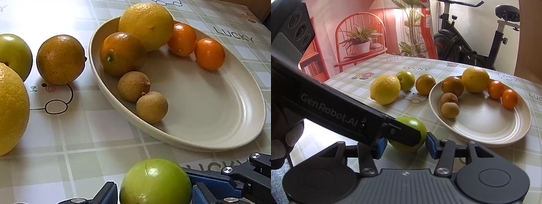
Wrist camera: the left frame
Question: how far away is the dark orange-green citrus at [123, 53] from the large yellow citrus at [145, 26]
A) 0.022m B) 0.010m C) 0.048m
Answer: C

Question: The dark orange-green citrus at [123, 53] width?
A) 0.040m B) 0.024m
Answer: A

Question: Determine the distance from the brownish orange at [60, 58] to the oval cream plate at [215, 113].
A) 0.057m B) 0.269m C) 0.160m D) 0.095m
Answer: C

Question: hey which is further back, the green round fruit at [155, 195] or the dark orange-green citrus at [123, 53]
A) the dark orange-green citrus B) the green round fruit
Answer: A

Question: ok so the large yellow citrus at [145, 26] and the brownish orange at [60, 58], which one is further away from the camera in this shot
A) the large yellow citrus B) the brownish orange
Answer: A

